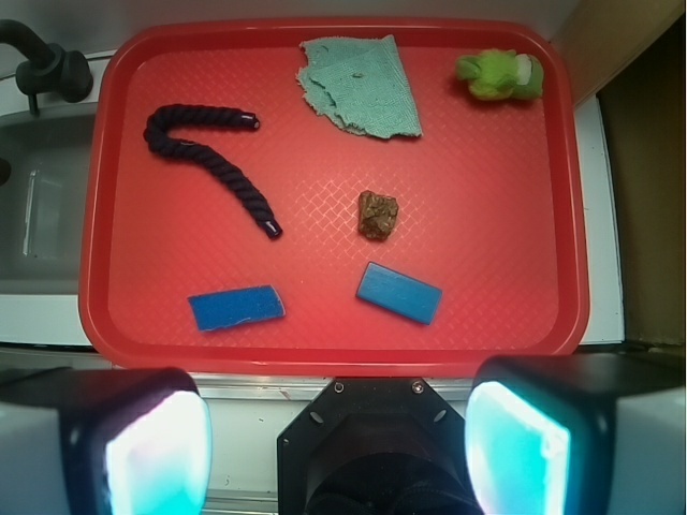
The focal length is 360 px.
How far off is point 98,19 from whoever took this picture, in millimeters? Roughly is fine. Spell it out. Two hundred eighty-nine millimetres.
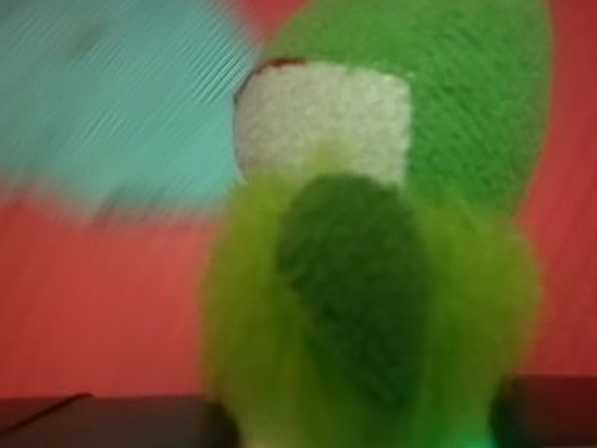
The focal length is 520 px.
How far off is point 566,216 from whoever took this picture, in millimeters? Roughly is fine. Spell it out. One hundred fifty-one millimetres.
